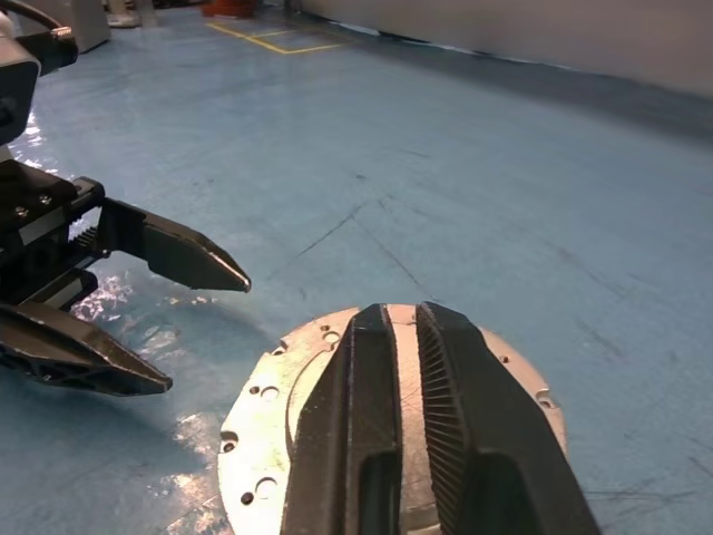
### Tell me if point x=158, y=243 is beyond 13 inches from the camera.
No

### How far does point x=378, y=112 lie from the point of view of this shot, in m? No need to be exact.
About 0.45 metres.

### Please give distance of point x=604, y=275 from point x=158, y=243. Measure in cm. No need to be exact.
Around 22 centimetres.

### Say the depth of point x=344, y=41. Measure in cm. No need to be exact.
Around 76 centimetres.

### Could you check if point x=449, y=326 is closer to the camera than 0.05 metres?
No

